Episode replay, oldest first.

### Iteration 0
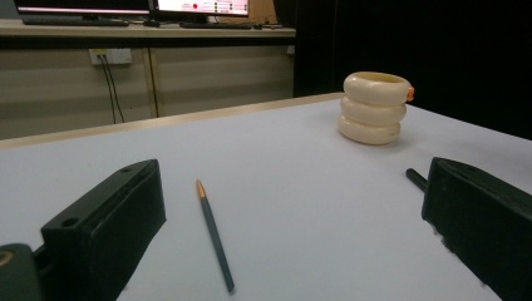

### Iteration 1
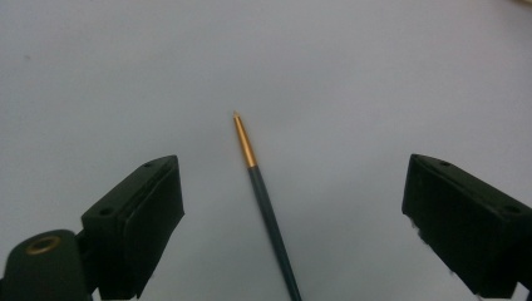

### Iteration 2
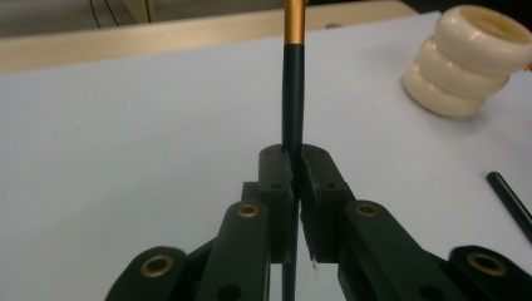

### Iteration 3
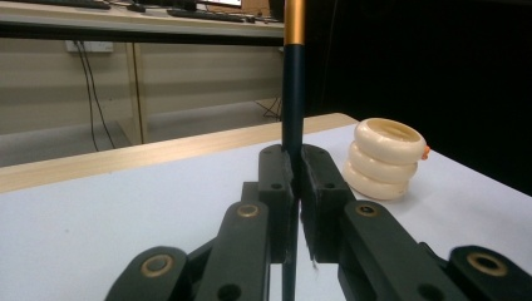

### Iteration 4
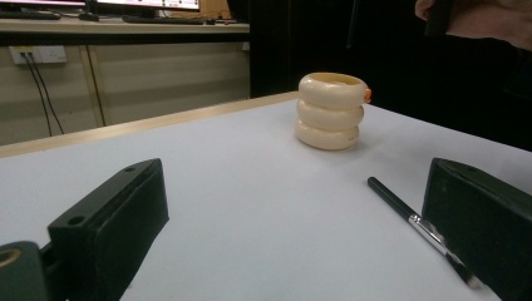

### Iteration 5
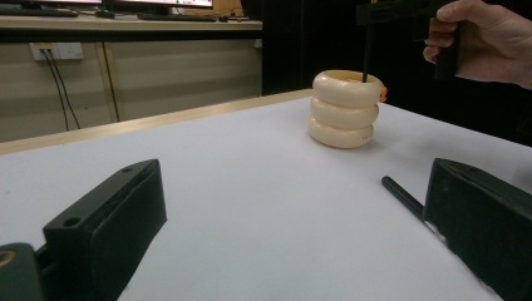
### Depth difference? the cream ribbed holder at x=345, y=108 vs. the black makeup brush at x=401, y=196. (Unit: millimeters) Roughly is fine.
Approx. 77 millimetres.

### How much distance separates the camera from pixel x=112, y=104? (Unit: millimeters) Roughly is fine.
Approx. 1378 millimetres.

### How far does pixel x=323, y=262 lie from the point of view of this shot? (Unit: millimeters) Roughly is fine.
Approx. 223 millimetres.

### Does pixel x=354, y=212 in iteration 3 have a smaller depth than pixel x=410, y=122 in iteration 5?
Yes.

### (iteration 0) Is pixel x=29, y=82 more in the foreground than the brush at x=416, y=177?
No.

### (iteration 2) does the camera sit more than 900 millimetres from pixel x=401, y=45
No.

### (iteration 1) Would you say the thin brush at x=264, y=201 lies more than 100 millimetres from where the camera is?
Yes.

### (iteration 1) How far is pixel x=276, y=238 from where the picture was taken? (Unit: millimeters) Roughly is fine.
Approx. 176 millimetres.

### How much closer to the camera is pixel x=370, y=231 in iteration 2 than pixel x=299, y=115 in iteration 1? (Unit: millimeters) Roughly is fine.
136 millimetres.

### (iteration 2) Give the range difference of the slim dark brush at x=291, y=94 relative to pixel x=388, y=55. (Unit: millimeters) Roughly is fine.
Approx. -324 millimetres.

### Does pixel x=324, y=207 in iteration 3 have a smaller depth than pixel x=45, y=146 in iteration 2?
Yes.

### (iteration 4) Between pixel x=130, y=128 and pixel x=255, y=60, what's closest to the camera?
Pixel x=130, y=128.

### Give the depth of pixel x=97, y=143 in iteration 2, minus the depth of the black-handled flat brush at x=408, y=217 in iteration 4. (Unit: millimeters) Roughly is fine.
-48 millimetres.

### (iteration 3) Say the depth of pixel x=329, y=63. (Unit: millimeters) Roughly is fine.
Approx. 1559 millimetres.

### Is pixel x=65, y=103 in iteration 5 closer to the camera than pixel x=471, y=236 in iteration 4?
No.

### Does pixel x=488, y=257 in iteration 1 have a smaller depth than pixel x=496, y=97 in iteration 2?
Yes.

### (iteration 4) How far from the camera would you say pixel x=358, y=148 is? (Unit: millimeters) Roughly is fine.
Approx. 427 millimetres.

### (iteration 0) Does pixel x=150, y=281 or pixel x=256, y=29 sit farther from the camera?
Pixel x=256, y=29.

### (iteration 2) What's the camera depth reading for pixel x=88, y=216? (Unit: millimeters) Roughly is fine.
Approx. 193 millimetres.

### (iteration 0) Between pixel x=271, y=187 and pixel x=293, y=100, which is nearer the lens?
Pixel x=271, y=187.

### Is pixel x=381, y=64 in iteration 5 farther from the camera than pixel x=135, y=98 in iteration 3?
No.

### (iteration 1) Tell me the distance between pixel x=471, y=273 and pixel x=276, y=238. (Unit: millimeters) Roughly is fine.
Approx. 118 millimetres.

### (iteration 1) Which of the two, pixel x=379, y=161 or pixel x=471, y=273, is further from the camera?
Pixel x=379, y=161.

